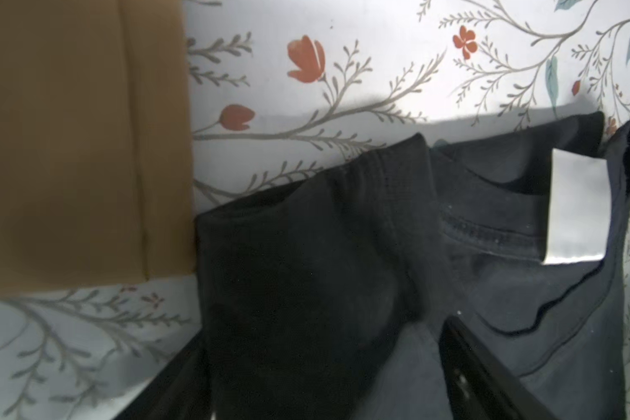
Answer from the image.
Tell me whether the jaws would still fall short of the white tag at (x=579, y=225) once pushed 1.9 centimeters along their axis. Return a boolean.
true
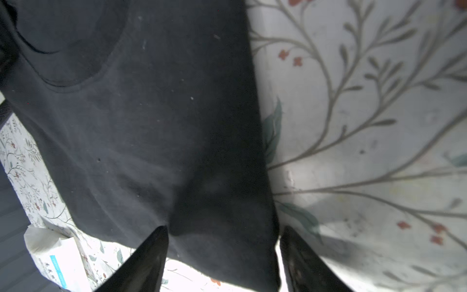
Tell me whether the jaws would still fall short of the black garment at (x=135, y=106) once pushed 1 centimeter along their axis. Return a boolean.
true
